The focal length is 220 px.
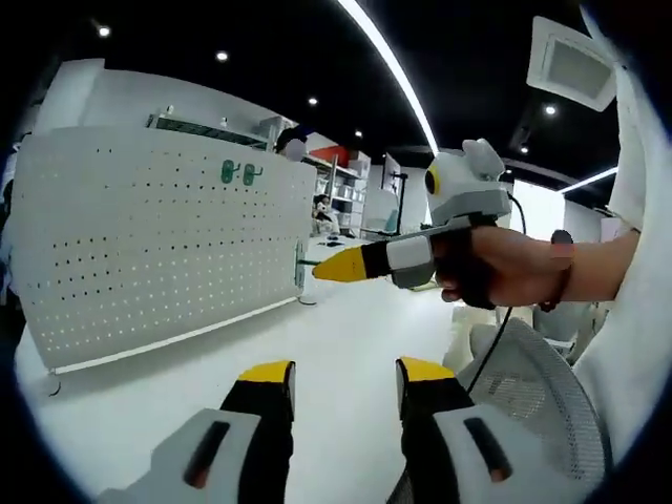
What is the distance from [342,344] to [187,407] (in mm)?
316

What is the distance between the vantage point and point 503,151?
3363mm

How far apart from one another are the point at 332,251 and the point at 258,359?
105.7cm

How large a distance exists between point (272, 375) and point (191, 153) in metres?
0.371

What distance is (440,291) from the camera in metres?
0.841

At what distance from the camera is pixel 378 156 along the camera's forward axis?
16.926 feet

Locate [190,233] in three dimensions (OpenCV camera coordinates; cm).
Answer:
(-26.3, -4.1, 32.2)

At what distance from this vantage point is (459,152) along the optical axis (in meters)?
4.086

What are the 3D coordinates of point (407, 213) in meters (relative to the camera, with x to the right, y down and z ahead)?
(1.628, -1.063, 5.214)

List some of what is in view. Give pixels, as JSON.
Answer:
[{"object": "mounting plate", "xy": [147, 247]}]

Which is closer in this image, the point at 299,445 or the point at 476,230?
the point at 476,230

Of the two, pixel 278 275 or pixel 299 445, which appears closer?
pixel 299 445

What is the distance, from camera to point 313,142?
13.244 feet

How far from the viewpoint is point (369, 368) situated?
360 millimetres

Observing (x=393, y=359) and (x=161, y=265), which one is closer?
(x=161, y=265)

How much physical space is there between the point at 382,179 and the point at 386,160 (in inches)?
7.89

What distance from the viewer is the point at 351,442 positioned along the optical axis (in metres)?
0.202

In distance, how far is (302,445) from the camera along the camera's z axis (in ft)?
0.622
